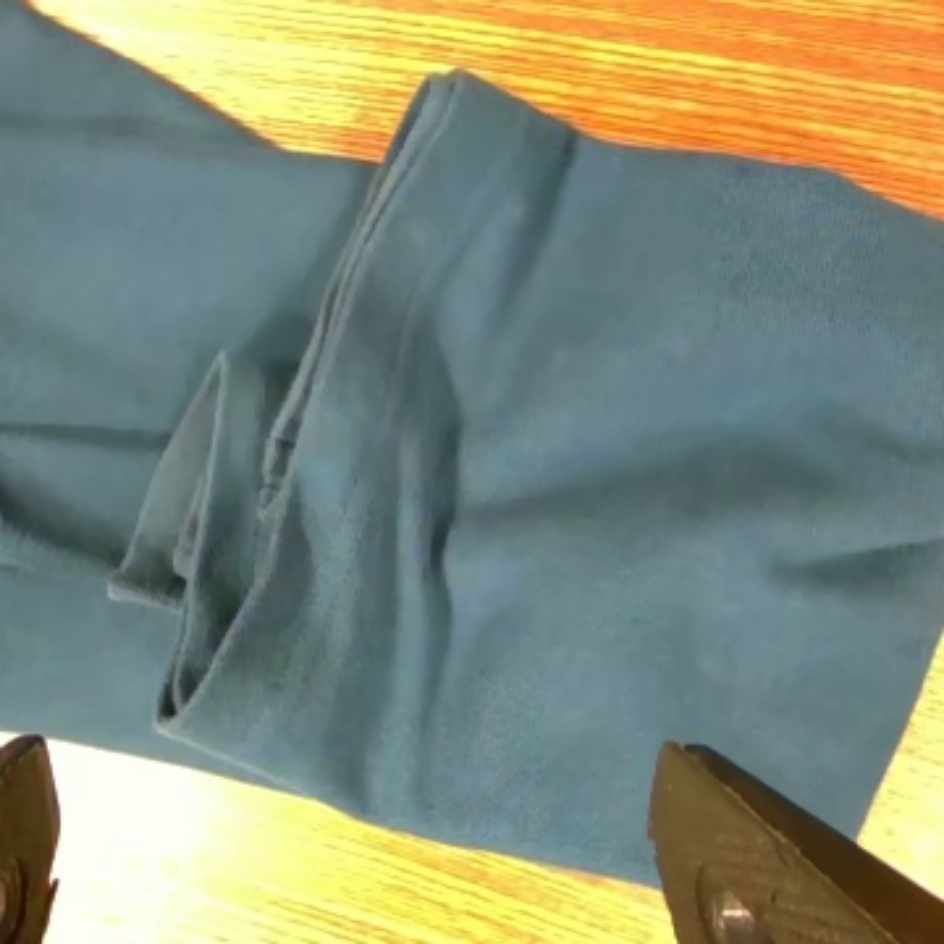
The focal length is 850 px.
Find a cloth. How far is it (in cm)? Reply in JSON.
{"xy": [643, 473], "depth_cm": 22.4}
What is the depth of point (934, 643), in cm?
22.3
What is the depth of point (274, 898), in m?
0.274
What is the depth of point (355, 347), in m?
0.222
